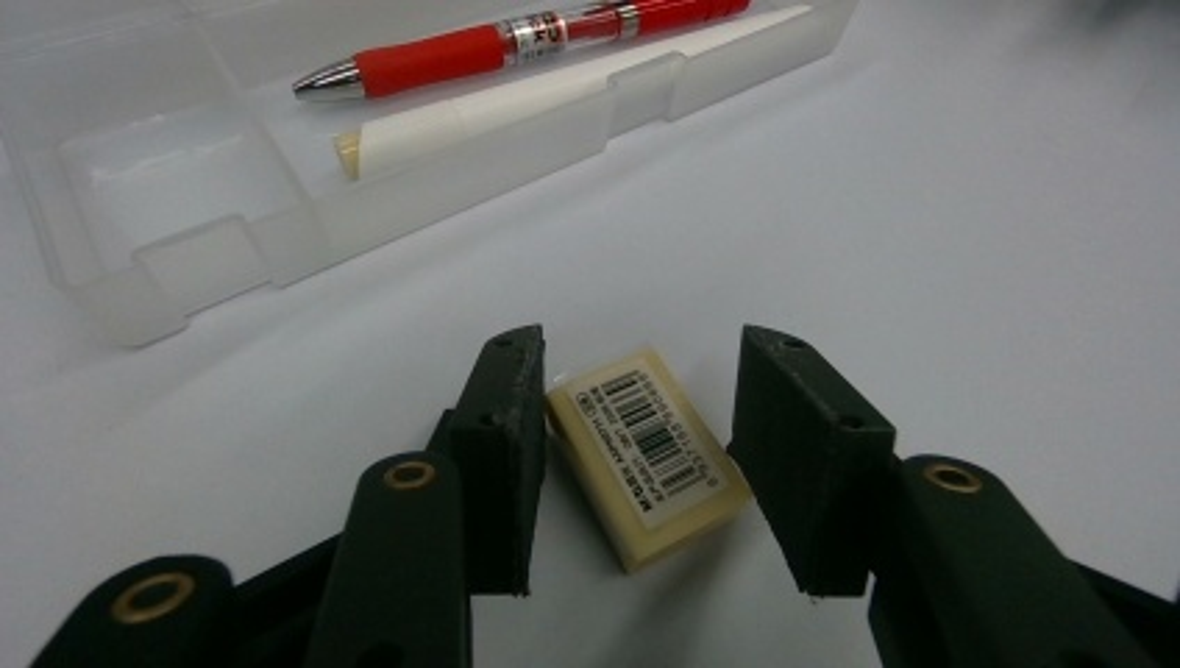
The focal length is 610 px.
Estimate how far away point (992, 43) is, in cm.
20.6
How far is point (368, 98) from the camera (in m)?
0.16
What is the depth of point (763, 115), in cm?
17.4
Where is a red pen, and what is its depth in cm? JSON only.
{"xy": [388, 70], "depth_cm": 15.5}
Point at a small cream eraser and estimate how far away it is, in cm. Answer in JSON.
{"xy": [658, 474], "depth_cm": 9.9}
